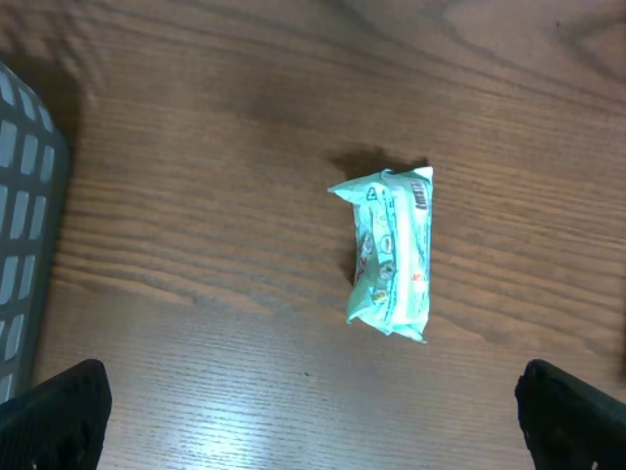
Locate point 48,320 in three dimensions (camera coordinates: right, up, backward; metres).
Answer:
(-0.191, -0.062, -0.303)

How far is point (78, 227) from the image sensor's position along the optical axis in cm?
30.8

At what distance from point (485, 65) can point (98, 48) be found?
301 millimetres

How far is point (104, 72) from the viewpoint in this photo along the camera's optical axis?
31.7 cm

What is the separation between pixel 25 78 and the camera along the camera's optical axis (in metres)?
0.312

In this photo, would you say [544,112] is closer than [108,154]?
No

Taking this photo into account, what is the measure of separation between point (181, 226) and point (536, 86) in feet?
0.982

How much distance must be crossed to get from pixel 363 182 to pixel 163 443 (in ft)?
0.769

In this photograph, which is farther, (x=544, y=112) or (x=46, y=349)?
(x=544, y=112)

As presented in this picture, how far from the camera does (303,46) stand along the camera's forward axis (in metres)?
0.328

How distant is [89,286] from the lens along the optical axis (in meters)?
0.306

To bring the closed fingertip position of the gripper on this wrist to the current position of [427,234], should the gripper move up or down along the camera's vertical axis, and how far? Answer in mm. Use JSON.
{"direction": "up", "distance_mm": 34}

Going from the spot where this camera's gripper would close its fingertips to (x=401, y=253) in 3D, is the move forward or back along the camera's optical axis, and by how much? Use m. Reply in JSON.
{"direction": "forward", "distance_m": 0.185}

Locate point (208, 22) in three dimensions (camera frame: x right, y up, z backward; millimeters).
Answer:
(-81, 163, -324)

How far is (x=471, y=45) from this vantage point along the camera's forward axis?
0.337m

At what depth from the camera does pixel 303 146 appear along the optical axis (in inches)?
12.71

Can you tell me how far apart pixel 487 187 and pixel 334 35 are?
0.550 ft

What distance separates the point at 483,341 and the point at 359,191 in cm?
15.4

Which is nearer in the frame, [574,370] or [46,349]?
[46,349]

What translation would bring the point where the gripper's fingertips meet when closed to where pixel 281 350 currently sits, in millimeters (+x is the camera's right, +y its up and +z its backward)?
(-22, -51, -217)

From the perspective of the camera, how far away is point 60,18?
31.7 cm

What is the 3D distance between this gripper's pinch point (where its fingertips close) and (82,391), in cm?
4.7

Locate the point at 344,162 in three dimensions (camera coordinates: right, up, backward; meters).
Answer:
(0.024, 0.055, -0.324)

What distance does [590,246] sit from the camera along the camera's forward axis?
13.10 inches

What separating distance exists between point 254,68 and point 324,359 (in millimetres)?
226
